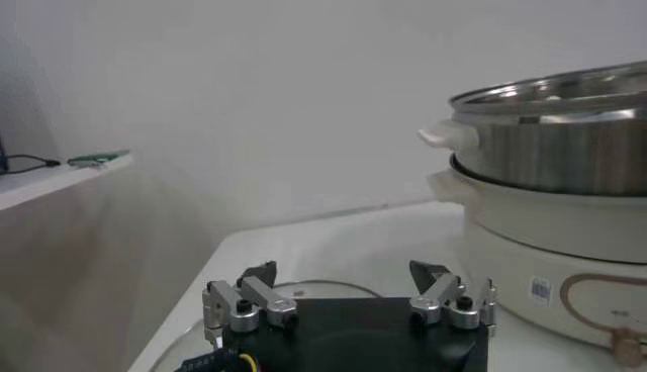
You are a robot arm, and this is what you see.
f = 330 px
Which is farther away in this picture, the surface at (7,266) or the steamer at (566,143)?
surface at (7,266)
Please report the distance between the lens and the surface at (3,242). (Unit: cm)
75.4
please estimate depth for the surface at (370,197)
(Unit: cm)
69.8
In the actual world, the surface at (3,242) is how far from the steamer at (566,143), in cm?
106.2
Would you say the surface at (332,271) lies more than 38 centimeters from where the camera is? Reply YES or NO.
YES
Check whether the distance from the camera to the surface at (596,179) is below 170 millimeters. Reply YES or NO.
NO
